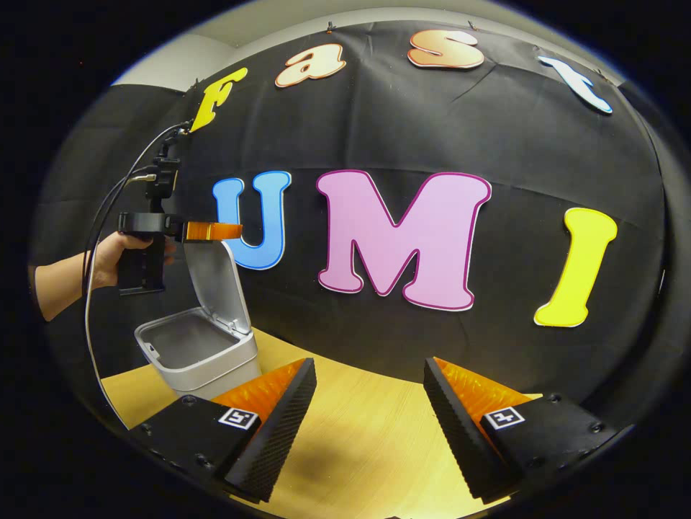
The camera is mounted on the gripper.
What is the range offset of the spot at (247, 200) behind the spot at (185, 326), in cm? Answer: The range offset of the spot at (247, 200) beyond the spot at (185, 326) is 21.3 cm.
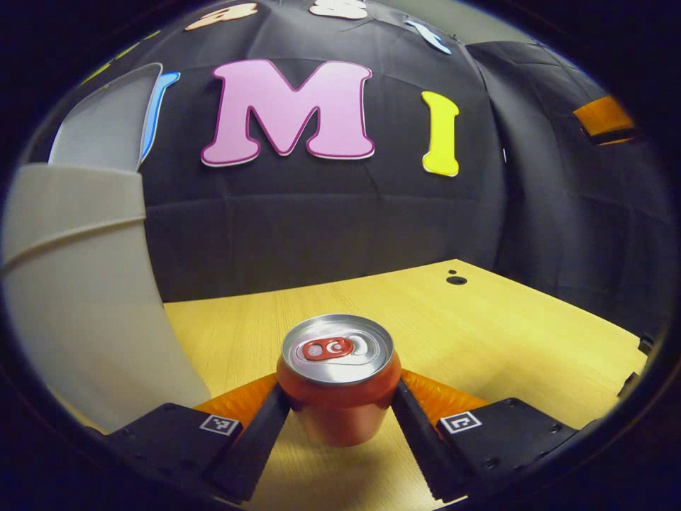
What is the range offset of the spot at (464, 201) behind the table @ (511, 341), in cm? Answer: The range offset of the spot at (464, 201) beyond the table @ (511, 341) is 33.5 cm.
